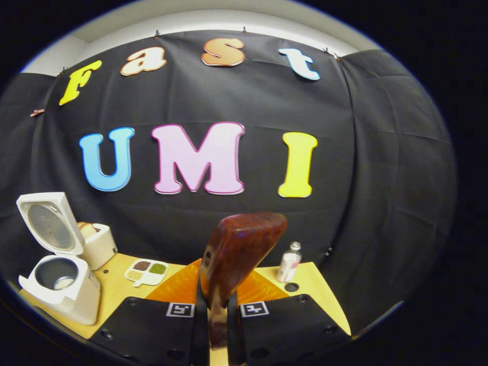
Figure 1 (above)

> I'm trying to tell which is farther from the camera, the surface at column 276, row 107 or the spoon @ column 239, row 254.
The surface at column 276, row 107 is farther.
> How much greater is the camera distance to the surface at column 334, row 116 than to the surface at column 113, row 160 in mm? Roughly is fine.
By about 204 mm.
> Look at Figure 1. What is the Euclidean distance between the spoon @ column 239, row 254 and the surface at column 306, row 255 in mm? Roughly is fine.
938 mm
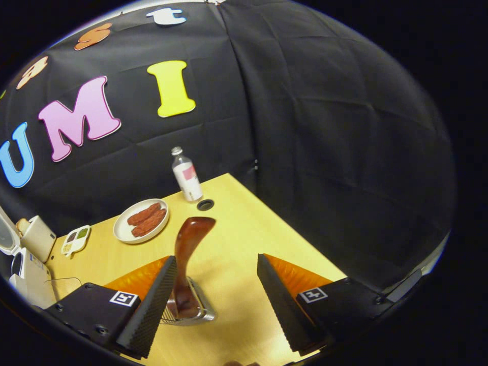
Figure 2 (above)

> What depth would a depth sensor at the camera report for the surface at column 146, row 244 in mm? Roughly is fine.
About 355 mm from the camera.
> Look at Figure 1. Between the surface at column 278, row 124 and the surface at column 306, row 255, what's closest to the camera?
The surface at column 278, row 124 is nearer the lens.
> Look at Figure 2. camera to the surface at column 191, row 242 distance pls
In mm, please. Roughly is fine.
Its depth is about 143 mm.
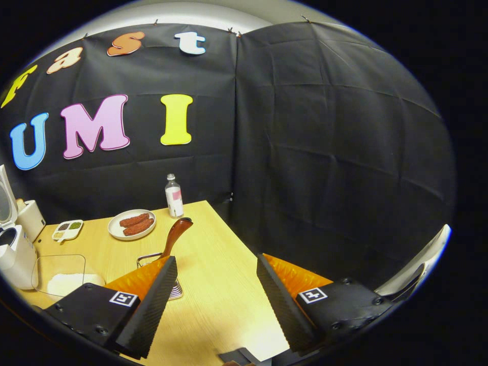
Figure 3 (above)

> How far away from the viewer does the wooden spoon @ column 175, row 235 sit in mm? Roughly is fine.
That's 274 mm.
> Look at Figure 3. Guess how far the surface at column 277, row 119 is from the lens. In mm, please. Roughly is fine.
Around 797 mm.
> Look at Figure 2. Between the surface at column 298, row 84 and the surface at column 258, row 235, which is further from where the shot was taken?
That's the surface at column 298, row 84.
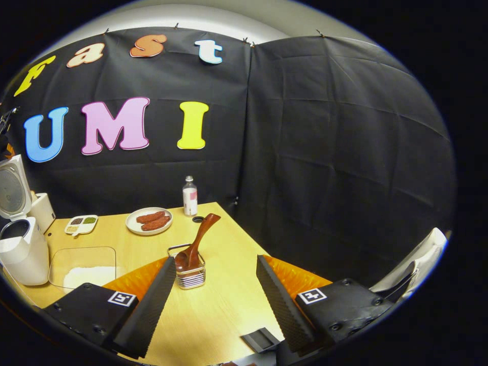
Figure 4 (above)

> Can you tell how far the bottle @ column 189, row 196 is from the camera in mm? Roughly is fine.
The depth is 671 mm.
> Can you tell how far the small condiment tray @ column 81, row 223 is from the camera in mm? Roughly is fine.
Estimated at 422 mm.
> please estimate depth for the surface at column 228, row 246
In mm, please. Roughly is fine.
Maybe 521 mm.
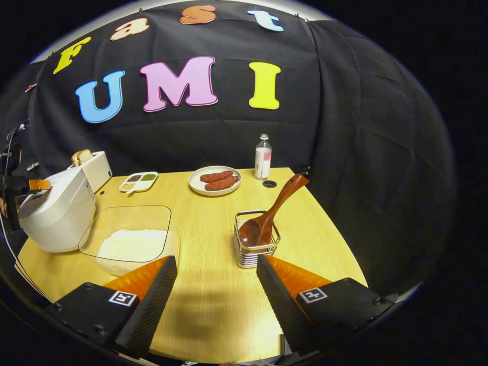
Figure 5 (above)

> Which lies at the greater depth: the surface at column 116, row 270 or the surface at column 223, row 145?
Looks like the surface at column 223, row 145.
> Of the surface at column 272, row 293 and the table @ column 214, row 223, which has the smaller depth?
The surface at column 272, row 293 is nearer the lens.
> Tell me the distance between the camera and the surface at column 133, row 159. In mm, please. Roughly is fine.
713 mm, roughly.
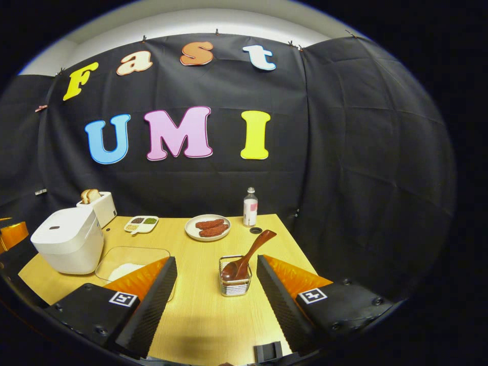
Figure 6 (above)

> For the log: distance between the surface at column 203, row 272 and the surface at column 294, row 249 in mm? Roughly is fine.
My estimate is 348 mm.
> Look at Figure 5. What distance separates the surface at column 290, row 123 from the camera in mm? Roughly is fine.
It's roughly 862 mm from the lens.
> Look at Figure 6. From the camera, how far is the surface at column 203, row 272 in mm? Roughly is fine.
Roughly 433 mm from the viewpoint.
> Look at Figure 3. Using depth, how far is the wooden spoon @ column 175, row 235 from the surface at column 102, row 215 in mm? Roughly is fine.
About 687 mm, straight-line.
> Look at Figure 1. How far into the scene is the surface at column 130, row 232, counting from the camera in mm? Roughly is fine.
I'd say 594 mm.
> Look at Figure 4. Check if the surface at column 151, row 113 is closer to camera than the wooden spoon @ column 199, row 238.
no
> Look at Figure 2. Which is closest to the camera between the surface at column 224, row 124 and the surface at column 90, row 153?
Going with the surface at column 90, row 153.
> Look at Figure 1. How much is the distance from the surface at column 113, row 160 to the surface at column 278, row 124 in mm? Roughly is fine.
I'd say 735 mm.
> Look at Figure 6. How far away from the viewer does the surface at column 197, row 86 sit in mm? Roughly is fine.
Looks like 740 mm.
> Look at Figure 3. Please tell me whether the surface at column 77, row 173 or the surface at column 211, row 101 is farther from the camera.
It would be the surface at column 211, row 101.
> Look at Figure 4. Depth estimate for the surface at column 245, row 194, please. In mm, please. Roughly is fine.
It's roughly 1161 mm from the lens.
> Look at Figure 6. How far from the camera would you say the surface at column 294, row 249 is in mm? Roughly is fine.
562 mm or so.
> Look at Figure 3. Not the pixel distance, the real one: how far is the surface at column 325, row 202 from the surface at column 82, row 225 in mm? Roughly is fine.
Best guess: 1128 mm.
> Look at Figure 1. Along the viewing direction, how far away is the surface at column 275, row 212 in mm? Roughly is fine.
That's 714 mm.
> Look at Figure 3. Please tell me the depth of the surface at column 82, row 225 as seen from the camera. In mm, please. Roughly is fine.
About 436 mm.
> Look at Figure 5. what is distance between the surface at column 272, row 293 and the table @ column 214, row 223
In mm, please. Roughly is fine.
Close to 364 mm.
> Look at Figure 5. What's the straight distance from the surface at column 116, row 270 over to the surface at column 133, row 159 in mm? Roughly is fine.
That's roughly 709 mm.
